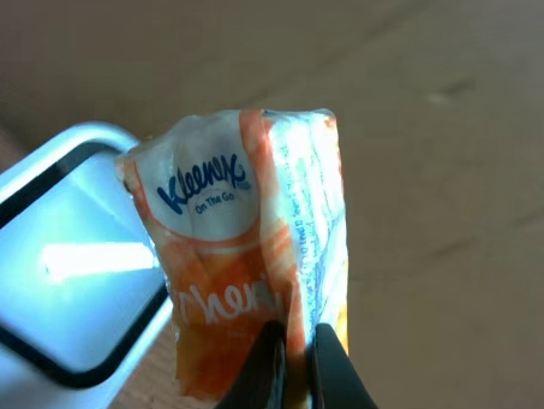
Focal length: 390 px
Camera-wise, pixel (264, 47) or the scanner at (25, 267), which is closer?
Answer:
Between pixel (264, 47) and the scanner at (25, 267), the one that comes first in depth is the scanner at (25, 267).
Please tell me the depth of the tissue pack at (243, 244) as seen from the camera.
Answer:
Relative to the camera, the tissue pack at (243, 244) sits at a depth of 8.7cm.
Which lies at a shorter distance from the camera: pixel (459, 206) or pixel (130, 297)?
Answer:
Comparing pixel (459, 206) and pixel (130, 297), the smaller distance from the camera belongs to pixel (130, 297).
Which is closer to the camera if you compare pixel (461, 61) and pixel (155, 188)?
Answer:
Of pixel (461, 61) and pixel (155, 188), nearest the camera position is pixel (155, 188).
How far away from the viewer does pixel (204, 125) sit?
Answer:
Measured from the camera, pixel (204, 125) is 8.8cm away.
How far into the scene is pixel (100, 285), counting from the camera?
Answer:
Pixel (100, 285) has a depth from the camera of 16.3cm.
